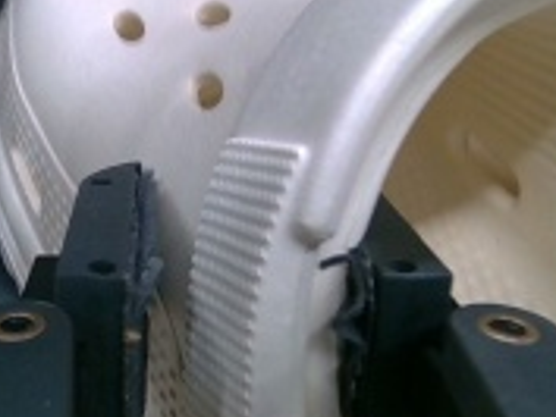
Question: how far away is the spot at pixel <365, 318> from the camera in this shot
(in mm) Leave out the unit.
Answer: 83

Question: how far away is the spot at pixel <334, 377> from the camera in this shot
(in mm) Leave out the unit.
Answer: 85

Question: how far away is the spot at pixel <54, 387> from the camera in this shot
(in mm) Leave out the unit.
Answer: 60

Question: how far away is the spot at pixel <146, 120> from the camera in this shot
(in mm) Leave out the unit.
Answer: 133

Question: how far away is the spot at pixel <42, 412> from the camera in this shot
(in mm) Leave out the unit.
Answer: 57

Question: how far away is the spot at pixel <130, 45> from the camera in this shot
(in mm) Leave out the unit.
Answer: 149

